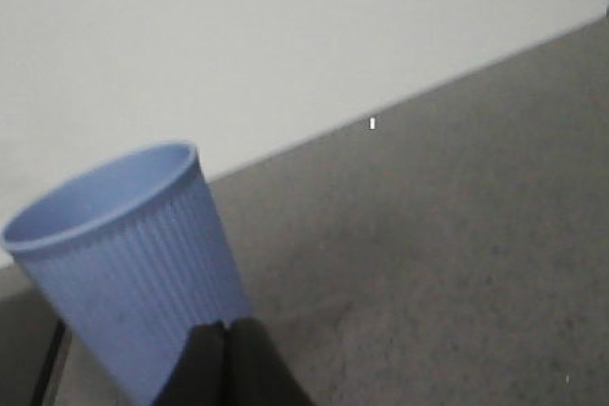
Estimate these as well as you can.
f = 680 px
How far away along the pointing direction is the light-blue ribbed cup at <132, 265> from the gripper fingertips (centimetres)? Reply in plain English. The approach depth from the fingertips to the light-blue ribbed cup at <132, 265> is about 10.8cm.
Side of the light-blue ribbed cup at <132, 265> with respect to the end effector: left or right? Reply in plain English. The lateral correction needed for the light-blue ribbed cup at <132, 265> is to the left.
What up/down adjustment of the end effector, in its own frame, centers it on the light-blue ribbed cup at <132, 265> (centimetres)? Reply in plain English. The TCP, moving up or down in the tool frame to center on the light-blue ribbed cup at <132, 265>, needs to go 3.5cm down.
